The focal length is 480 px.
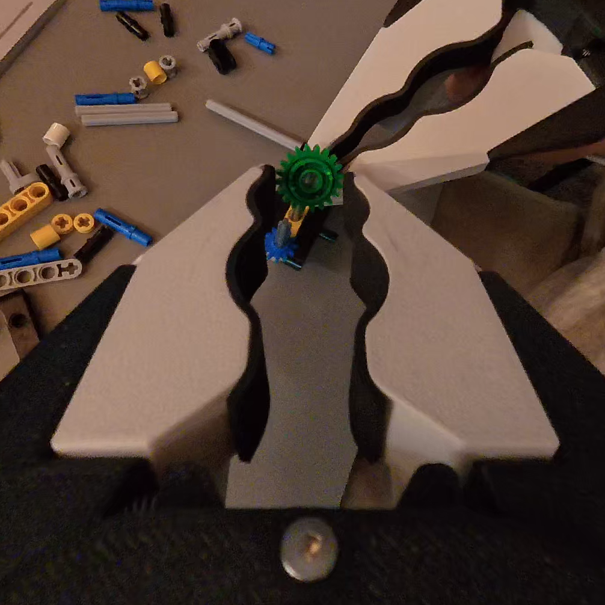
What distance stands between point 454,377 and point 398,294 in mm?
19

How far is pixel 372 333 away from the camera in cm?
8.2

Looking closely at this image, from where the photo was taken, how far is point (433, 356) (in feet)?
0.257

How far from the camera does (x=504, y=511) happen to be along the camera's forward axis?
6.2 cm

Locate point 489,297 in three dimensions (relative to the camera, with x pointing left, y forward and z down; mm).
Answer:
(-34, 88, -2)

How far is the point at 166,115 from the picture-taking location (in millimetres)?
206

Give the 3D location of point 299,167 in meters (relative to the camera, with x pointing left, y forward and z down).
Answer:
(0.000, 0.147, -0.043)

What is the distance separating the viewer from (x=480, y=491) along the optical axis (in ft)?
0.221

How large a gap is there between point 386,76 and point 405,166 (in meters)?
0.033

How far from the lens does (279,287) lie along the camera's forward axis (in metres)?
0.210

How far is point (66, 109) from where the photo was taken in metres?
0.202

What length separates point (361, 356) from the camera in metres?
0.083

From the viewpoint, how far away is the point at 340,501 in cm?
20.1

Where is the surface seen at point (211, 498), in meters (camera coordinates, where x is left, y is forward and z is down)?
(0.010, 0.063, 0.022)
